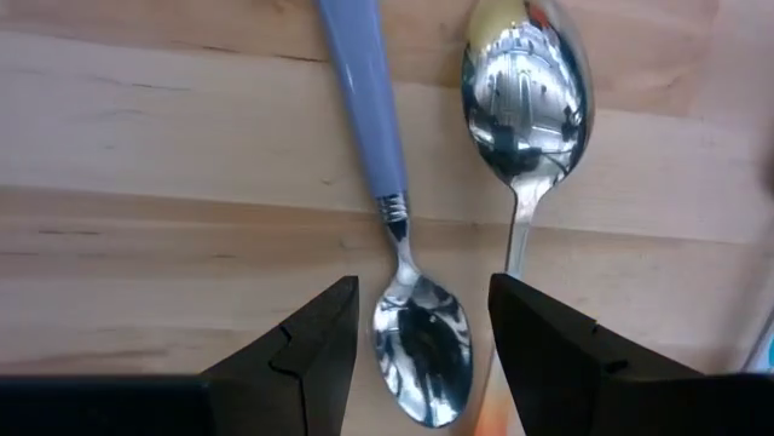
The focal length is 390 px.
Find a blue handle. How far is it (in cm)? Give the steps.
Location: (375, 110)
Edge pixels: (345, 100), (391, 87)
Apparent size = √((391 − 345)² + (100 − 87)²) = 48 px
Actual size ≈ 1.4 cm
Distance from the camera = focal length × actual size ÷ apparent size = 390 × 1.4 ÷ 48 = 11.4 cm
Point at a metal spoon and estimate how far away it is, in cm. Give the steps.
Location: (527, 97)
Edge pixels: (474, 141), (590, 130)
Apparent size = √((590 − 474)² + (141 − 130)²) = 117 px
Actual size ≈ 3.5 cm
Distance from the camera = focal length × actual size ÷ apparent size = 390 × 3.5 ÷ 117 = 11.7 cm
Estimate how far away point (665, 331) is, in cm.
15.9
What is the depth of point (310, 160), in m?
0.128
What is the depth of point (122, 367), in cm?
14.0
